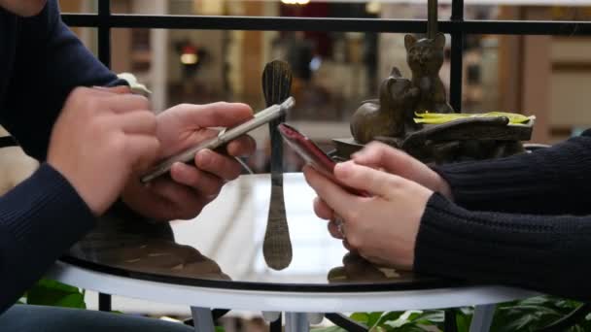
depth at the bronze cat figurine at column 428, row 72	148 centimeters
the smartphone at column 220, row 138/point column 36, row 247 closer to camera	point column 36, row 247
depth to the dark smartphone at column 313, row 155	116 centimeters
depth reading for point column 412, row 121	143 centimeters
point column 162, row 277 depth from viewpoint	111 centimeters
